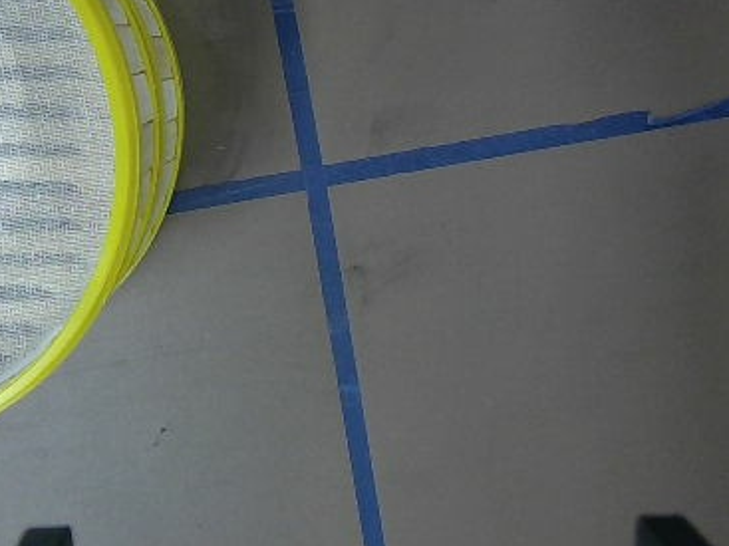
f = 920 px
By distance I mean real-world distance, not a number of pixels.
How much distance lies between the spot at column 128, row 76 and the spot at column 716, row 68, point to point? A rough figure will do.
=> 27 cm
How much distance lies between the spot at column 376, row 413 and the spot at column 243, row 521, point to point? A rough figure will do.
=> 9 cm
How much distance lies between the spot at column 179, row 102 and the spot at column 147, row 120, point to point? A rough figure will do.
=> 8 cm
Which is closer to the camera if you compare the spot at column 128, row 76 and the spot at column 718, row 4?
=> the spot at column 128, row 76
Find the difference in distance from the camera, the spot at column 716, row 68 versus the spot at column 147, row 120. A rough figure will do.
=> 10 cm
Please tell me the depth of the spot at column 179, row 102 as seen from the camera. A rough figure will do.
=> 39 cm
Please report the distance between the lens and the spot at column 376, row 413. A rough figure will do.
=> 45 cm
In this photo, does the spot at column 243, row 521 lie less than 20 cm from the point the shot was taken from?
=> no
